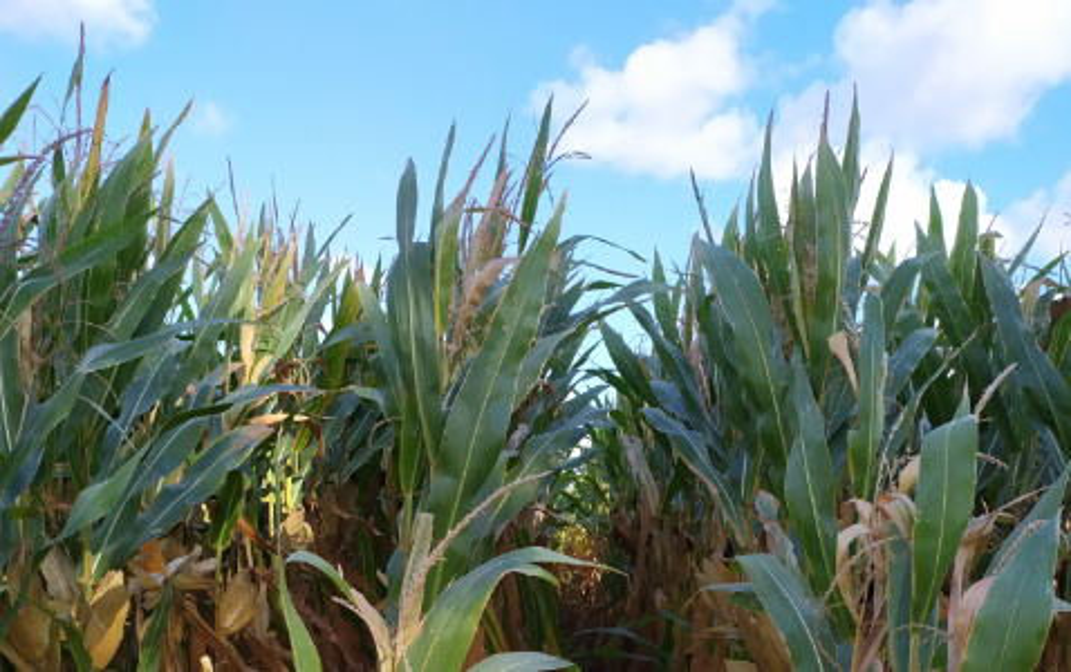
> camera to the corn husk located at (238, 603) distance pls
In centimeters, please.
396.9 centimeters.
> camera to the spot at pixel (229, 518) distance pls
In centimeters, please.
421.5 centimeters.
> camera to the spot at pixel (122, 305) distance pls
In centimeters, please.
381.4 centimeters.
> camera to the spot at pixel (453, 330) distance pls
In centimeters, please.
381.2 centimeters.
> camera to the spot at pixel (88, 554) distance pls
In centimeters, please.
372.9 centimeters.
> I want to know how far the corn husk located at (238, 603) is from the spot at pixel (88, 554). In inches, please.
17.1 inches.
